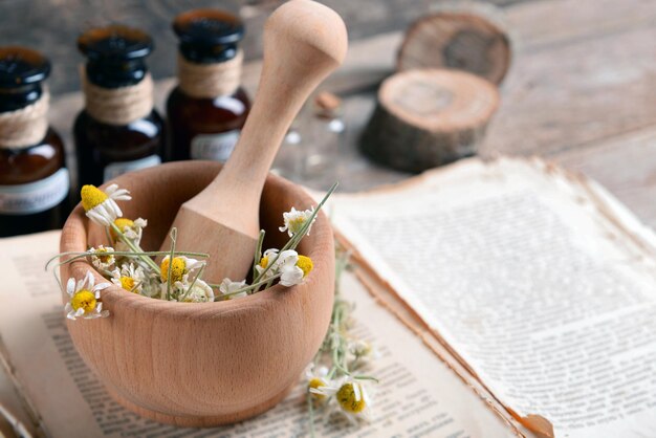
Query: Estimate how far from the lens the wooden mortar seen at <203, 333> is. Give it in centimeters. Digits only.
Result: 54.1
Query: Please compute the straight-line distance between the wood log slice seen at <429, 118> and the dark glass bottle seen at <115, 107>. Give it in centimeters. Digits only.
Result: 20.2
Query: Can you tell how far the wood log slice seen at <429, 118> is from the camera, in centimeters? Digits only.
Result: 81.0
Query: What's the range from the camera to the twine wrapped around bottle neck seen at <118, 101>, in centimeters? Digits only.
Result: 70.0
Query: Which is nearer to us in this shot, point <80, 300> or the black bottle cap seen at <115, 55>?
Result: point <80, 300>
Query: I want to know how far point <319, 182> is from the camera. Give it in centimeters. Digits only.
Result: 79.9
Query: From the twine wrapped around bottle neck seen at <118, 101>, how far is the black bottle cap seen at <115, 55>, in centimeters? Digits only.
Result: 2.6
